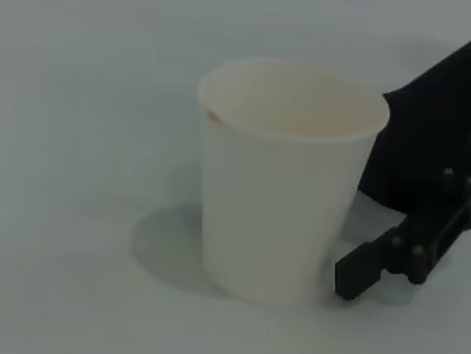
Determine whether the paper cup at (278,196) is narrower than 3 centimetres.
Nope.
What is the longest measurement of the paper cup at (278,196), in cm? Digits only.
9.6
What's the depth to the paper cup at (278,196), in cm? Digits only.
38.4
